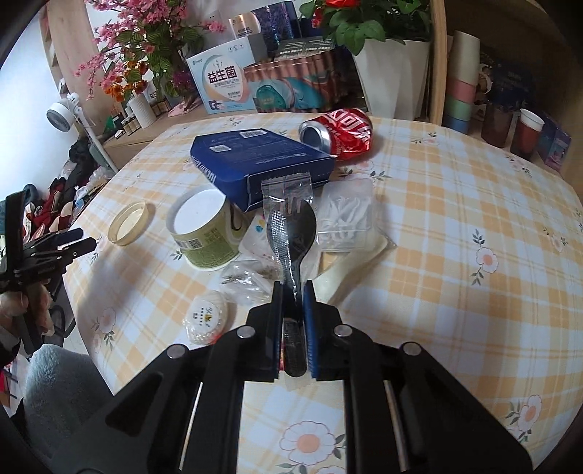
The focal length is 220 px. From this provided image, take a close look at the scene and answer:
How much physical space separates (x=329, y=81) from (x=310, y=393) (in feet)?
1.791

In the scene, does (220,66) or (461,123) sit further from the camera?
(220,66)

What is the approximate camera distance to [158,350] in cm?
17.1

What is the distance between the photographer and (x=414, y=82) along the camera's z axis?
0.314 metres

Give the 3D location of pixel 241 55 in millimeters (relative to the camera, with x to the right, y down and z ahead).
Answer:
(-137, -482, 457)

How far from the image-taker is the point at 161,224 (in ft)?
0.948

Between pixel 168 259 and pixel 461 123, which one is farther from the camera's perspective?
pixel 461 123

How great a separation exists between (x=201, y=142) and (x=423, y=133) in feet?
1.177

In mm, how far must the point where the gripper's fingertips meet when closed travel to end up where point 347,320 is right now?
66

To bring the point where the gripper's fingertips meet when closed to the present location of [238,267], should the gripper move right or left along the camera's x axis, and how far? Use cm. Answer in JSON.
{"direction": "left", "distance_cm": 4.9}

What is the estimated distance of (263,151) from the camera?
0.798ft

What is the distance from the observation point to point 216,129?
47.7 centimetres

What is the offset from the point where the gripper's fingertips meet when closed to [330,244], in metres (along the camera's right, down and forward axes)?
(0.033, -0.027, 0.066)

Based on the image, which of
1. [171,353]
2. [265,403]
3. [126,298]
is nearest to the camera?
[171,353]

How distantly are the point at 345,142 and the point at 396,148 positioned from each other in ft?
0.281

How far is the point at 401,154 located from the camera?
11.31 inches

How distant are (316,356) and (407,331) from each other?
0.119m

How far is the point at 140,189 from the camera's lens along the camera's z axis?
38.0 cm

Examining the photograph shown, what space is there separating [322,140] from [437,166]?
0.169 m

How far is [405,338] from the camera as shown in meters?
0.146

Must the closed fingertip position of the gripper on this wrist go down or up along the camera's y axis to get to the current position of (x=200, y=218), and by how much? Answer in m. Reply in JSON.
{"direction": "up", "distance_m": 0.050}

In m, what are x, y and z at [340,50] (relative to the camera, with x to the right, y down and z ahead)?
(0.123, -0.461, 0.416)

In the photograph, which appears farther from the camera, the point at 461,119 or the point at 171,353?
the point at 461,119

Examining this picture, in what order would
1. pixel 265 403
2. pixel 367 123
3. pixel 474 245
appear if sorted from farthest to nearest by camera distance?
pixel 367 123 > pixel 474 245 > pixel 265 403

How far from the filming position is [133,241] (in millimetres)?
280

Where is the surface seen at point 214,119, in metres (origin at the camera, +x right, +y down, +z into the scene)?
(-0.215, -0.317, 0.538)

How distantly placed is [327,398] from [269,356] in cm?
10.5
